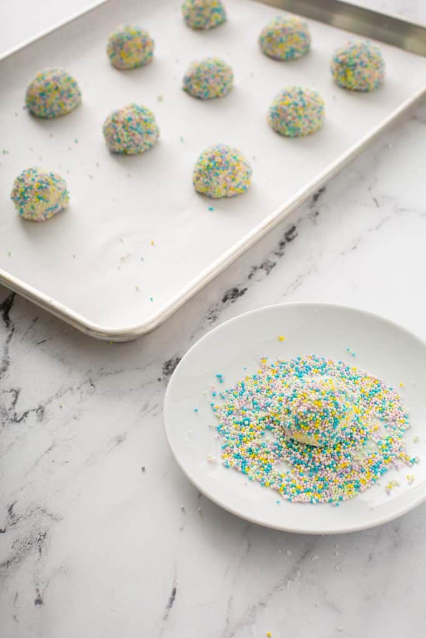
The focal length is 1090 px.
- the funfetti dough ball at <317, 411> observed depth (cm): 58
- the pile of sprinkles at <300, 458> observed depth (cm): 59
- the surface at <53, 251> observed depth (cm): 73
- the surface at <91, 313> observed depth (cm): 68
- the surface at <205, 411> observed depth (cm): 61
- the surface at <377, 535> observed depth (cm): 58
